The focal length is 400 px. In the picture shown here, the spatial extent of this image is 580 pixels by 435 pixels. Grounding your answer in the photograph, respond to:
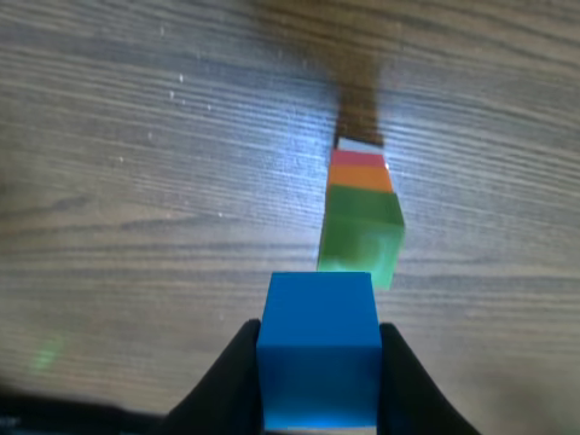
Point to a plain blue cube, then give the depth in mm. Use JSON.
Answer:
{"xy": [319, 338], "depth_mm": 79}

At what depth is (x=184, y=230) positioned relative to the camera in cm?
25.5

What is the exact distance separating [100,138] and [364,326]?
205mm

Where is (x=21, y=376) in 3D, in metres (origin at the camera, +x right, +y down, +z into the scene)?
(-0.217, 0.129, 0.338)

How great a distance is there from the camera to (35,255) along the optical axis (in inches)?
10.88

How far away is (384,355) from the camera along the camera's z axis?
7.5cm

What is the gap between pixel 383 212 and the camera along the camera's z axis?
132 mm

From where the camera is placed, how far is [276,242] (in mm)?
251

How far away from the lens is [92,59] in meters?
0.213

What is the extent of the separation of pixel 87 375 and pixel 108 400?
31mm

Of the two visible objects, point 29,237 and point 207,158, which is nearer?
point 207,158

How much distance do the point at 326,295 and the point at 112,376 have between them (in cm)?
29.9

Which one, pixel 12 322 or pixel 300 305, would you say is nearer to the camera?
pixel 300 305

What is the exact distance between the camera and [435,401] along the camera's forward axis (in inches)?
2.42

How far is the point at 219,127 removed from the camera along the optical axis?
222 mm

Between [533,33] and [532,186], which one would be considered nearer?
[533,33]

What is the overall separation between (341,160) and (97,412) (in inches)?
12.59

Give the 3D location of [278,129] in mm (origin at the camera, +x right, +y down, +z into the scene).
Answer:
(-6, -48, 218)
